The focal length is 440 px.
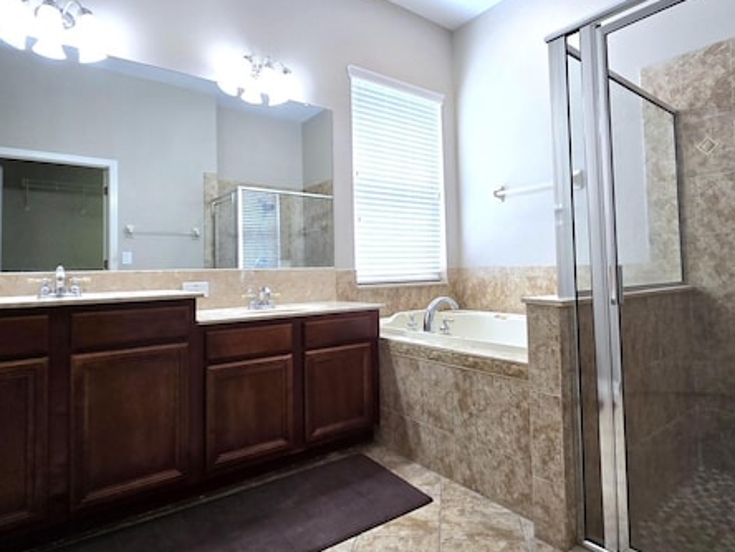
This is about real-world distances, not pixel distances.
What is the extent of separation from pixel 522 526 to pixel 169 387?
58.7 inches

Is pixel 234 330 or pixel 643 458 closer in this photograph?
pixel 643 458

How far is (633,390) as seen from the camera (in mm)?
1534

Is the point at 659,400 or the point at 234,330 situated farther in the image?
the point at 234,330

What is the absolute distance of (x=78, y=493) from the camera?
1742 millimetres

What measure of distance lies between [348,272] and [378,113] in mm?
1218

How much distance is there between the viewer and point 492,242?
3340 mm

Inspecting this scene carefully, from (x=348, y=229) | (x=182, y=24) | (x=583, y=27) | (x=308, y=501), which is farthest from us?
(x=348, y=229)

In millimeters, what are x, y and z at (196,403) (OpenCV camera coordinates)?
(-713, 530, 1989)

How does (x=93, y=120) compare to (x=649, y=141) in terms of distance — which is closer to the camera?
(x=649, y=141)

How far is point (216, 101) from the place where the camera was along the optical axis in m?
2.60

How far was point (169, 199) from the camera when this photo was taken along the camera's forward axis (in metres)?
2.44

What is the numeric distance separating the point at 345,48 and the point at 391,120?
596 millimetres

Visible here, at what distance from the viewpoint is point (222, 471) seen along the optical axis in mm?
2065

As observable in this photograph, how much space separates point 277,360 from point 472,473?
102 centimetres

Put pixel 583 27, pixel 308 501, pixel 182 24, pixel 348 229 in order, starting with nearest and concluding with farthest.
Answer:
pixel 583 27, pixel 308 501, pixel 182 24, pixel 348 229

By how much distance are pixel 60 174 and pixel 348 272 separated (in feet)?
5.37

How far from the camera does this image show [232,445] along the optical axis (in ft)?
6.82

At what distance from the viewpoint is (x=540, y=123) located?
2940 millimetres

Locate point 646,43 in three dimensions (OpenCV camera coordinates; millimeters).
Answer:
(1094, -907, 1585)

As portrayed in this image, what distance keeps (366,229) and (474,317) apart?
1.02 m

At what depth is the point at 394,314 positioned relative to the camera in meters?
3.22

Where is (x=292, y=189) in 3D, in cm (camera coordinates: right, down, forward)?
(-47, -57, 287)
